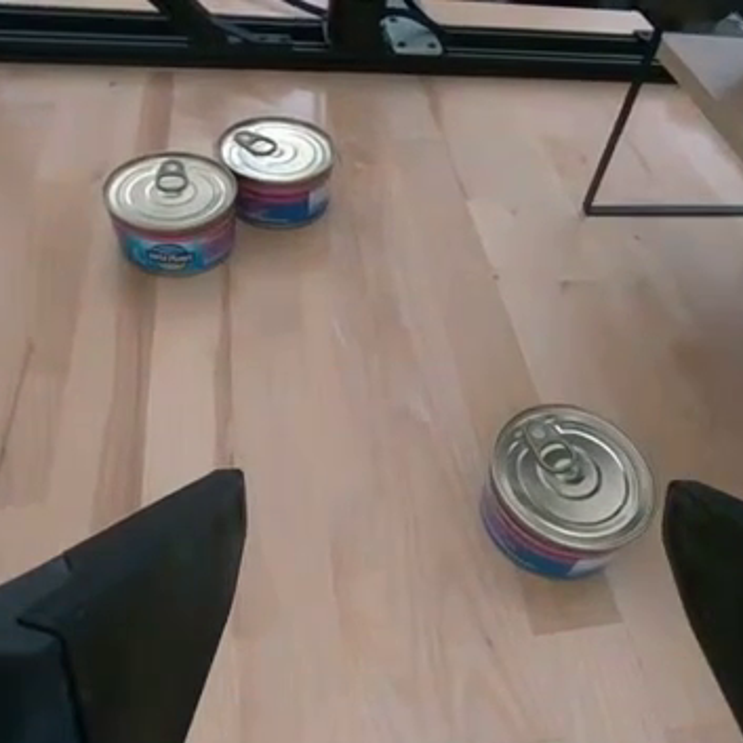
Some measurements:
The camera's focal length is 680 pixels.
Q: How far does the TCP still need to travel forward to reach the level of the can at (x=567, y=497)? Round it.
A: 8 inches
Q: How much should the end effector move right or left, up or down, and forward or back to get to the tin lid at (x=169, y=190)? Round it.
A: 6 inches to the left, 1 inch up and 15 inches forward
Q: Left or right of the gripper: the can at (x=567, y=497)?
A: right
